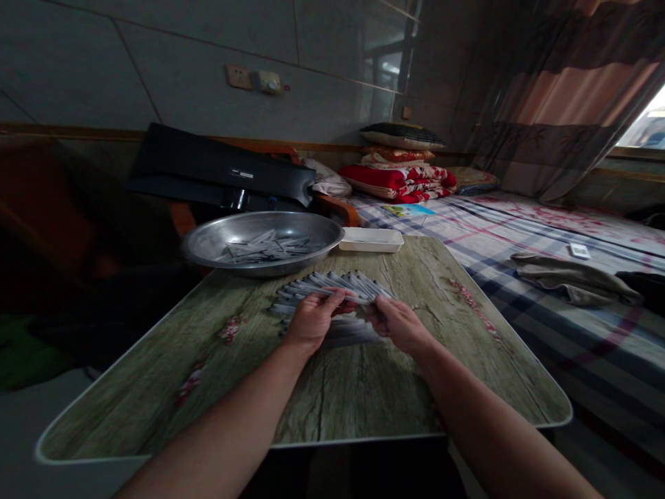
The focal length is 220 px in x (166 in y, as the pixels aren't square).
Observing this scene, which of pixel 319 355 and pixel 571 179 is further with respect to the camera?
pixel 571 179

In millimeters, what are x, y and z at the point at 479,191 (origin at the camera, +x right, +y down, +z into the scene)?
(1235, -648, 1585)

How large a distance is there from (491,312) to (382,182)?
982 millimetres

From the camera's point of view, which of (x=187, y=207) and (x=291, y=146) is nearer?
(x=187, y=207)

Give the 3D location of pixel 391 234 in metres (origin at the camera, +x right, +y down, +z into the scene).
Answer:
(0.212, -0.070, 0.725)

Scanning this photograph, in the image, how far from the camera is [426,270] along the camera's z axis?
576mm

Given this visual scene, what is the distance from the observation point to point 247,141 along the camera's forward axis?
1156 millimetres

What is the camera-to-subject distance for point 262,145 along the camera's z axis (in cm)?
119.5

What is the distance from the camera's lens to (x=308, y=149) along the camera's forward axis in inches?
51.79

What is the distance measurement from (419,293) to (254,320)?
0.355m

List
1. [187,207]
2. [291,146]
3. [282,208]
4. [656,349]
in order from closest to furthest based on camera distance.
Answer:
[656,349] < [187,207] < [282,208] < [291,146]

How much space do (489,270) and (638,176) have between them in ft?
5.838

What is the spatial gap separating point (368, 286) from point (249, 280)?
0.928ft

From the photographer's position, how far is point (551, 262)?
0.565 meters

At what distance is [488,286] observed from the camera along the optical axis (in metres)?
0.580

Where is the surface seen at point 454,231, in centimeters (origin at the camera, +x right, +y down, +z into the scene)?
(54.9, -10.9, 87.5)

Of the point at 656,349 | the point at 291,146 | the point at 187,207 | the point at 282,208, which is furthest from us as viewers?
the point at 291,146

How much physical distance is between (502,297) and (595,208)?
178.4 centimetres

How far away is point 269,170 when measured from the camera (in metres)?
1.080

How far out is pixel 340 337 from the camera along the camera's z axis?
1.282 ft

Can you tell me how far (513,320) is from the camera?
0.519 metres

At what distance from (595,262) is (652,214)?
132.4 cm

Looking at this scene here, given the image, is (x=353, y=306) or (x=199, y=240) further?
(x=199, y=240)
